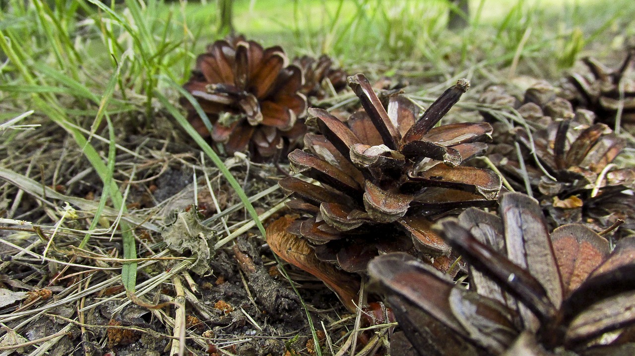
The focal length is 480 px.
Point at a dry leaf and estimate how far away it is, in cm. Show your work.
Position in the image: (191, 239)
Endpoints: (176, 214), (209, 269)
Span in the image = sqrt((209 - 176)^2 + (269 - 214)^2) = 64 px
Physical span: about 1.6 cm
Depth = focal length * physical span / span in the image = 480 * 1.6 / 64 = 12.0 cm
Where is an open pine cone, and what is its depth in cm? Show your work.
Position in the image: (386, 177)
Endpoints: (289, 228), (491, 131)
Span in the image = sqrt((491 - 289)^2 + (228 - 131)^2) = 224 px
Physical span: about 5.1 cm
Depth = focal length * physical span / span in the image = 480 * 5.1 / 224 = 10.9 cm
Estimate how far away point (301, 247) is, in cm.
11.7
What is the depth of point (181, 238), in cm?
12.1
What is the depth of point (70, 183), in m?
0.145
